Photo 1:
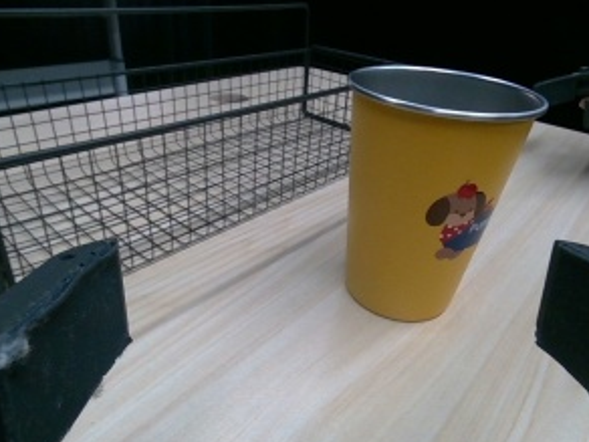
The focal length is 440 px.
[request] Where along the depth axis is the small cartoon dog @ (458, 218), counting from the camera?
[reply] 18.7 cm
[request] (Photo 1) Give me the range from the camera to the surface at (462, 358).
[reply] 20.5 cm
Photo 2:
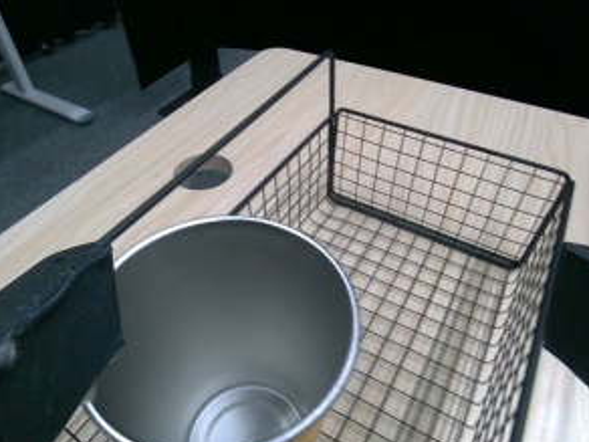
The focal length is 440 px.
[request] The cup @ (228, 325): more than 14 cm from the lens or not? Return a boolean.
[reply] true
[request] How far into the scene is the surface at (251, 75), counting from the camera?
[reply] 49.8 cm
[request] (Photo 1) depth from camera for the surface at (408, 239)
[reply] 19.5 cm
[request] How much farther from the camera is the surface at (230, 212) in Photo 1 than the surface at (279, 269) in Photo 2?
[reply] 13.8 cm
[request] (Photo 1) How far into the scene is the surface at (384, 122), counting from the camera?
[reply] 17.4 cm
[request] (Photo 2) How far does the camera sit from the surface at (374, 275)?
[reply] 28.8 cm
